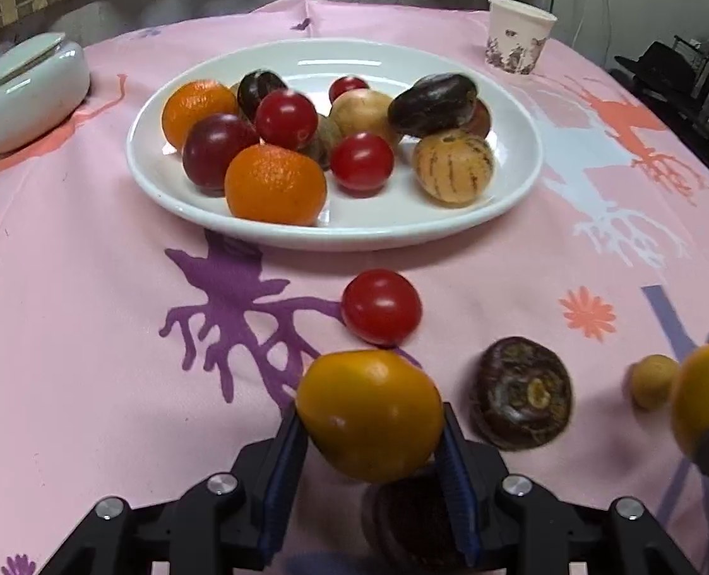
| lens-to-red tomato located at x=381, y=307 distance | 140 mm |
| straight-line distance the yellow-orange fruit located at x=370, y=414 to the paper cup located at x=518, y=36 | 383 mm |
| distance from camera to pixel x=476, y=268 | 181 mm |
| the table located at x=53, y=354 depth from viewpoint | 136 mm |
| the red tomato located at x=381, y=307 → the white plate located at x=514, y=121 length | 181 mm |
| est. distance the small tan fruit located at x=653, y=381 to the dark brown fruit located at x=521, y=393 | 76 mm |
| depth reading for the small tan fruit located at x=653, y=381 | 132 mm |
| pixel x=40, y=222 range from camera | 183 mm |
